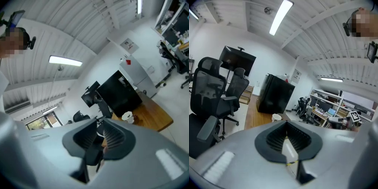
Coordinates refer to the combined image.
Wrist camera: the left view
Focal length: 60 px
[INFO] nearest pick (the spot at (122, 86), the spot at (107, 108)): the spot at (122, 86)
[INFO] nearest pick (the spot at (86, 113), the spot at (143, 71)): the spot at (143, 71)
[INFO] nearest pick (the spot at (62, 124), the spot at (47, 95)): the spot at (47, 95)
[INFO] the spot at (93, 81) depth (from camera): 2.63 m
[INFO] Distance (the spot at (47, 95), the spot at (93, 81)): 2.65 m
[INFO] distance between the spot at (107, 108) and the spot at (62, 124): 4.97 m
